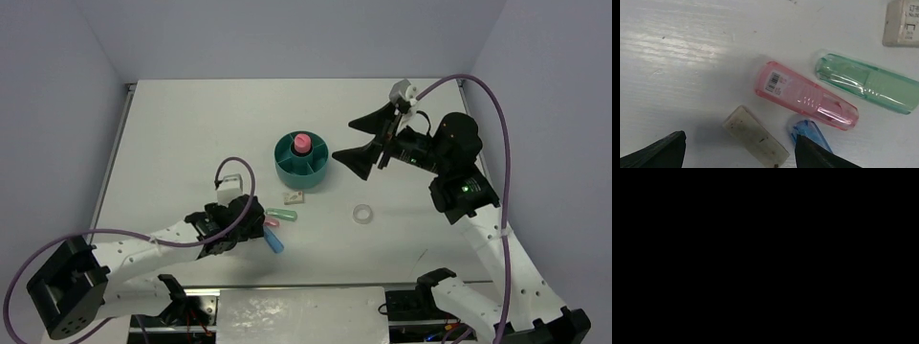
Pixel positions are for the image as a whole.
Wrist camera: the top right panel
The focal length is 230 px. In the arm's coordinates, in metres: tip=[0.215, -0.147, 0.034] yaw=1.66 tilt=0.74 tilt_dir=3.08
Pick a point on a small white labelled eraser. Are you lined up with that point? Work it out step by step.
Small white labelled eraser: pixel (915, 21)
Spot straight below the gripper: (736, 133)
Gap right in the image ≈ 0.125 m
Gap up in the image ≈ 0.080 m
Image right, in the arm's axes = (cos(yaw), sin(yaw)) = (cos(1.66), sin(1.66)) = (-0.089, 0.996)
Image up, in the arm's axes = (-sin(yaw), cos(yaw)) = (-0.996, -0.089)
Move = gap right · image right + gap up · image up = 0.125 · (-0.089, 0.996) + 0.080 · (-0.996, -0.089) = (-0.091, 0.117) m
Goal = tip + move = (0.215, -0.147) + (-0.091, 0.117) = (0.124, -0.030) m
Length of the move = √((-0.091)² + 0.117²) = 0.148 m
Lined up (within 0.02 m)? 0.148 ≥ 0.02, so no
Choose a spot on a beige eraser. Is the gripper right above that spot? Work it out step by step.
Beige eraser: pixel (754, 138)
Spot straight below the gripper: (736, 133)
Gap right in the image ≈ 0.014 m
Gap up in the image ≈ -0.003 m
Image right, in the arm's axes = (cos(yaw), sin(yaw)) = (cos(1.66), sin(1.66)) = (-0.089, 0.996)
Image up, in the arm's axes = (-sin(yaw), cos(yaw)) = (-0.996, -0.089)
Move = gap right · image right + gap up · image up = 0.014 · (-0.089, 0.996) + (-0.003) · (-0.996, -0.089) = (0.002, 0.014) m
Goal = tip + move = (0.215, -0.147) + (0.002, 0.014) = (0.217, -0.133) m
Length of the move = √(0.002² + 0.014²) = 0.014 m
Lined up (within 0.02 m)? 0.014 < 0.02, so yes
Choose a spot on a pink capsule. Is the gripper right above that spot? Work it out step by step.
Pink capsule: pixel (805, 95)
Spot straight below the gripper: (736, 133)
Gap right in the image ≈ 0.050 m
Gap up in the image ≈ 0.028 m
Image right, in the arm's axes = (cos(yaw), sin(yaw)) = (cos(1.66), sin(1.66)) = (-0.089, 0.996)
Image up, in the arm's axes = (-sin(yaw), cos(yaw)) = (-0.996, -0.089)
Move = gap right · image right + gap up · image up = 0.050 · (-0.089, 0.996) + 0.028 · (-0.996, -0.089) = (-0.032, 0.047) m
Goal = tip + move = (0.215, -0.147) + (-0.032, 0.047) = (0.183, -0.100) m
Length of the move = √((-0.032)² + 0.047²) = 0.057 m
Lined up (within 0.02 m)? 0.057 ≥ 0.02, so no
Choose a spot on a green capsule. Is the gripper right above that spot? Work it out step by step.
Green capsule: pixel (869, 83)
Spot straight below the gripper: (736, 133)
Gap right in the image ≈ 0.098 m
Gap up in the image ≈ 0.036 m
Image right, in the arm's axes = (cos(yaw), sin(yaw)) = (cos(1.66), sin(1.66)) = (-0.089, 0.996)
Image up, in the arm's axes = (-sin(yaw), cos(yaw)) = (-0.996, -0.089)
Move = gap right · image right + gap up · image up = 0.098 · (-0.089, 0.996) + 0.036 · (-0.996, -0.089) = (-0.045, 0.094) m
Goal = tip + move = (0.215, -0.147) + (-0.045, 0.094) = (0.170, -0.053) m
Length of the move = √((-0.045)² + 0.094²) = 0.104 m
Lined up (within 0.02 m)? 0.104 ≥ 0.02, so no
